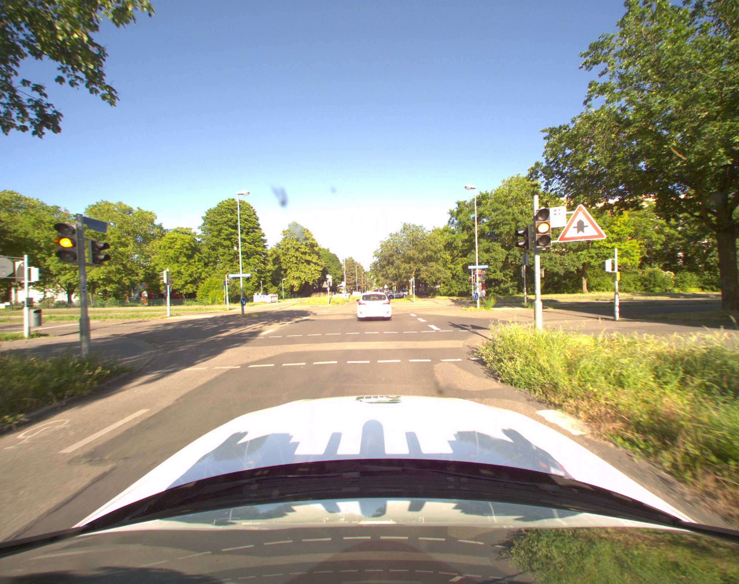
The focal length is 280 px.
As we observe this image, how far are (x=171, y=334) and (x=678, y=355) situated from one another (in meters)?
15.1

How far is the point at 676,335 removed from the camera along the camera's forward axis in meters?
4.63

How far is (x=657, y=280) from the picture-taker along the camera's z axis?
41.6 metres

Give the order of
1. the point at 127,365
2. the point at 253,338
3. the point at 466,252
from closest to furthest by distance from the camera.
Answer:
the point at 127,365 → the point at 253,338 → the point at 466,252

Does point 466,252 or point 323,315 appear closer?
point 323,315

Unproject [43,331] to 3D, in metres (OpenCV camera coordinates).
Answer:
(-17.06, 2.07, 14.23)

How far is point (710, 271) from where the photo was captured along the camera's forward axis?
42.2m

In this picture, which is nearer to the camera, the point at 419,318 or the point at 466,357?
the point at 466,357

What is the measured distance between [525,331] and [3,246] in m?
46.7

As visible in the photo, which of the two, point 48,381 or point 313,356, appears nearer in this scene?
point 48,381

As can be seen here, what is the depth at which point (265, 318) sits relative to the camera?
55.5 feet

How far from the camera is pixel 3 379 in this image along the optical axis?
12.8ft

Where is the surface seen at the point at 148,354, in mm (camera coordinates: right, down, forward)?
(-6456, 1799, 7889)

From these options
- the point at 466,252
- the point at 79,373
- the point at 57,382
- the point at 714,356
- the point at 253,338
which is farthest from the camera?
the point at 466,252

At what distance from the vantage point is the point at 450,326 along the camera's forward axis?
11.3 m

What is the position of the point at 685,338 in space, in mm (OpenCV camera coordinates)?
(5269, 808, 4681)

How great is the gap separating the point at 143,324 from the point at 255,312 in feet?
28.6

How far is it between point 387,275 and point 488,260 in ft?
50.5

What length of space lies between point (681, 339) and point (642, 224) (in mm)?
55529

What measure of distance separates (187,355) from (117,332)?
29.4 feet

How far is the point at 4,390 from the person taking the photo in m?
3.93

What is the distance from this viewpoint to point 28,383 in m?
4.38

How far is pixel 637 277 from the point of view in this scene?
43.9 m
